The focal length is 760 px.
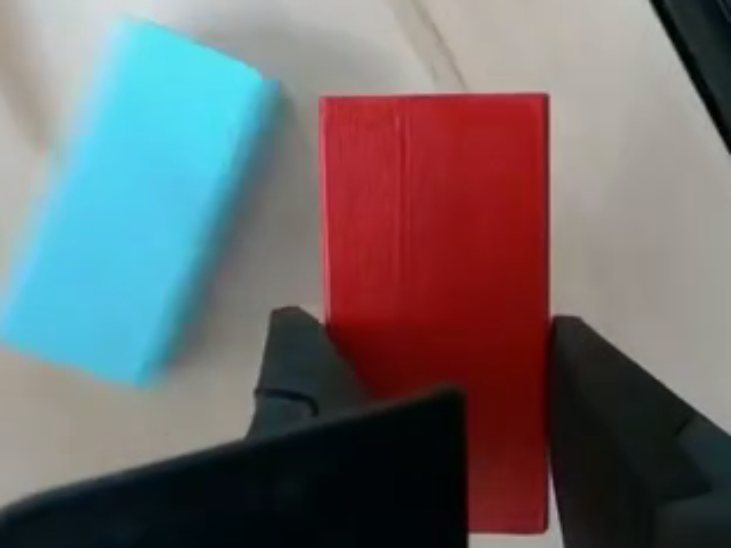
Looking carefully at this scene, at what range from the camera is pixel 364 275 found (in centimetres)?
9.9

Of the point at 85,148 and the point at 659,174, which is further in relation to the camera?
the point at 659,174

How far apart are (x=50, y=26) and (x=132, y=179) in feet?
0.134

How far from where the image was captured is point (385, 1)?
0.510 ft

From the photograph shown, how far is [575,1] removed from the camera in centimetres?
15.6

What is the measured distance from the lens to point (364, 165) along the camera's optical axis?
96 millimetres

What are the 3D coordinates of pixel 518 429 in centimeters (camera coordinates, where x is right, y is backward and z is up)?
(2.0, -9.9, -2.0)

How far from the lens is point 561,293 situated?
15.9 cm

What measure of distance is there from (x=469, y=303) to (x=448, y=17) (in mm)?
82

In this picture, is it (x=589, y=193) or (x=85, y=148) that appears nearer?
(x=85, y=148)

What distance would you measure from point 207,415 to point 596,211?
90 millimetres

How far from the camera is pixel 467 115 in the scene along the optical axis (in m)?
0.093

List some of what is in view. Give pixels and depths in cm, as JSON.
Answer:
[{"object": "teal block", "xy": [139, 200], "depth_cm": 13.9}, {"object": "red block", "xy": [432, 305], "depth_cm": 9.8}]

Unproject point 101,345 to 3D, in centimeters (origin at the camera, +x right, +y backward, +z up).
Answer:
(-4.6, -14.3, -1.2)

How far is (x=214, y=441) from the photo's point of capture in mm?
158

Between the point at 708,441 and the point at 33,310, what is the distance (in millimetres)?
114

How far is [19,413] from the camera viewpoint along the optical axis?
0.157m
